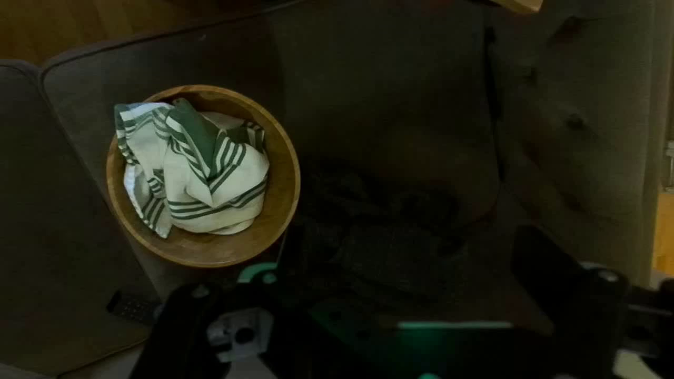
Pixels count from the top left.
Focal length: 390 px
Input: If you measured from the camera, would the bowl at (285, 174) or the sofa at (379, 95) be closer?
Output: the bowl
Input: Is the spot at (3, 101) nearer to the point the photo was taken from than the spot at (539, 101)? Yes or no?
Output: yes
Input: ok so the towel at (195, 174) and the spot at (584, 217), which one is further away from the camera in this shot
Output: the spot at (584, 217)
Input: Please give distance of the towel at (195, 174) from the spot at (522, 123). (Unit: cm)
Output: around 64.2 centimeters
